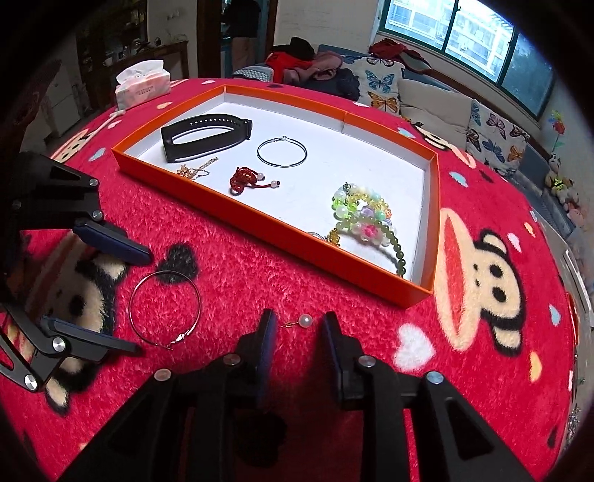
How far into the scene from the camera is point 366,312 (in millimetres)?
136

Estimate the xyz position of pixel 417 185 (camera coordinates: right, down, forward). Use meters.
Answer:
(0.128, -0.076, 0.211)

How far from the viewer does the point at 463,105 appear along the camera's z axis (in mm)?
1022

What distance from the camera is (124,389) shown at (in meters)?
0.085

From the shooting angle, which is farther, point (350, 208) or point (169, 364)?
point (350, 208)

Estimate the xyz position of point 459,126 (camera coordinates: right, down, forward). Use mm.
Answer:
(1163, -933, 1132)

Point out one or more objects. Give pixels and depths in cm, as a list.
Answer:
- orange tray [237, 218]: 14.4 cm
- pearl earring [305, 320]: 12.9 cm

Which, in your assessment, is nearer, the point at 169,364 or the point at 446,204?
the point at 169,364

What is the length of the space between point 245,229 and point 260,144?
0.376 feet

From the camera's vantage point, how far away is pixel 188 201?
157 millimetres

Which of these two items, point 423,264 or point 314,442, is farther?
point 423,264

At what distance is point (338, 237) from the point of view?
0.524 feet

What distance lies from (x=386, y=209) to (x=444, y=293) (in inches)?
3.30

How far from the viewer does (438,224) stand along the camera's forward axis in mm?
143

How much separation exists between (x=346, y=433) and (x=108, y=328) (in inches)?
6.09

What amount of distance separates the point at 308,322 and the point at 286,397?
0.045 m

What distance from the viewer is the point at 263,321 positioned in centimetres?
10.7

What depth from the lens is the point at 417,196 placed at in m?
0.201
